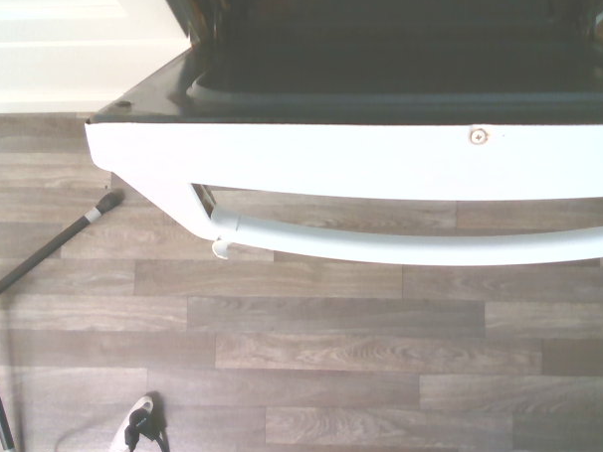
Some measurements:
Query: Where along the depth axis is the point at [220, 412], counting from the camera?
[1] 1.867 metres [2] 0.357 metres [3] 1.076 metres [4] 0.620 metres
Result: [3] 1.076 metres
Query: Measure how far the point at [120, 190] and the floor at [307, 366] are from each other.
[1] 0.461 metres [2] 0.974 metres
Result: [1] 0.461 metres
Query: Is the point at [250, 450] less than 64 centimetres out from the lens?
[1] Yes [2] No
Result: [2] No
